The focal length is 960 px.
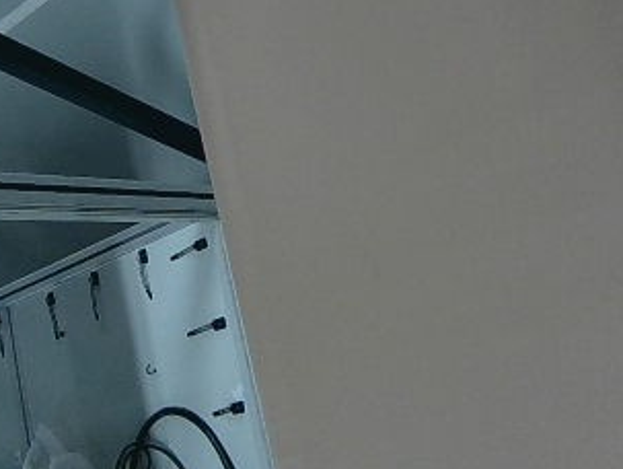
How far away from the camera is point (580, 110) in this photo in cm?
36.3

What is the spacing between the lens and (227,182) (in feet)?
1.58

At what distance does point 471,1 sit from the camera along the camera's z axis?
1.288 feet

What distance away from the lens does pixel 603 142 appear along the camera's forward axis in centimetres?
35.8

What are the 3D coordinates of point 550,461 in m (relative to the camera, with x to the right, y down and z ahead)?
(0.091, 0.086, 0.375)

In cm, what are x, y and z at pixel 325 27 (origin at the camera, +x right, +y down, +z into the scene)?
(0.7, -9.7, 44.5)

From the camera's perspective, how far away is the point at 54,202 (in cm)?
88.9

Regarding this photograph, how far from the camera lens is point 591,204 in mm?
362

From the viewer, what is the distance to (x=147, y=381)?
1.43 meters

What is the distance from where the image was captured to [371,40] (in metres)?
0.43

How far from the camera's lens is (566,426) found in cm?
37.0

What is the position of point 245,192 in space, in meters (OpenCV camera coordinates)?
(-0.033, -0.021, 0.475)
